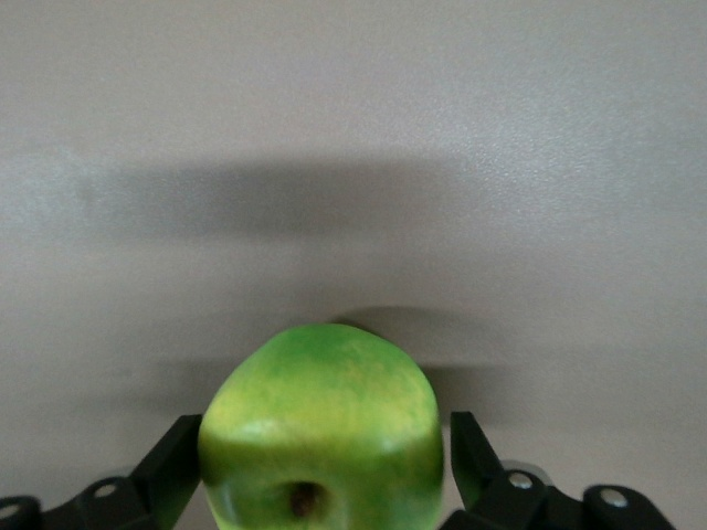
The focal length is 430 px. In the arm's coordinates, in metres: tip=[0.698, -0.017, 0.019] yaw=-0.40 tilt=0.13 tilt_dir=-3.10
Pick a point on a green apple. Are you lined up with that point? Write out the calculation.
Green apple: at (320, 435)
Going straight down, the gripper lands at: (328, 422)
Offset right in the image ≈ 0.007 m
Offset up in the image ≈ 0.022 m (measured in the arm's xy plane; from this camera angle, the point appears below the landing spot)
Image right, in the arm's axes = (cos(yaw), sin(yaw)) = (cos(-0.40), sin(-0.40)) = (0.921, -0.389)
Image up, in the arm's axes = (-sin(yaw), cos(yaw)) = (0.389, 0.921)
Move = offset right · image right + offset up · image up = 0.007 · (0.921, -0.389) + 0.022 · (0.389, 0.921) = (0.015, 0.018) m
New position = tip + move = (0.698, -0.017) + (0.015, 0.018) = (0.713, 0.001) m
Distance to move = √(0.015² + 0.018²) = 0.023 m
Lined up (within 0.02 m)? 0.023 ≥ 0.02, so no
